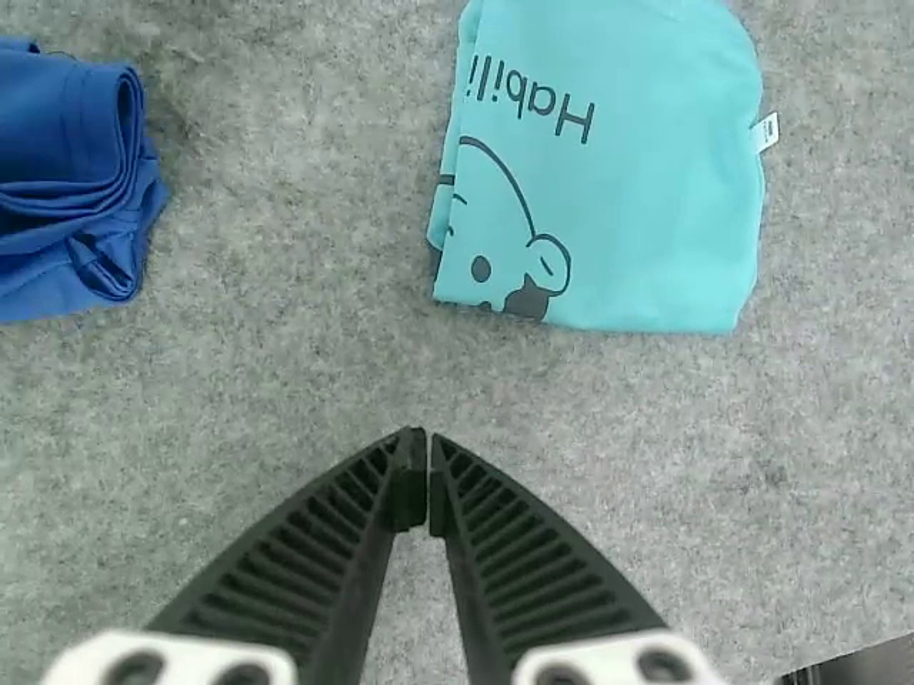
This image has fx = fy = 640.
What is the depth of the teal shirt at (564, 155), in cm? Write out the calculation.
Physical size ≈ 15.0 cm
Endpoints: (444, 144), (762, 175)
Size in pixels = √((762 - 444)² + (175 - 144)²) = 320 px
Distance = focal length × physical size / size in pixels = 640 × 15.0 / 320 = 30.0 cm
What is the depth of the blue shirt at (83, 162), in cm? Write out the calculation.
Physical size ≈ 8.8 cm
Endpoints: (83, 62), (83, 310)
Size in pixels = 310 - 62 = 248 px
Distance = focal length × physical size / size in pixels = 640 × 8.8 / 248 = 22.7 cm
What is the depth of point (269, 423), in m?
0.273
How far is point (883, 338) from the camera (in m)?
0.353
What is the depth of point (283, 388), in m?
0.275
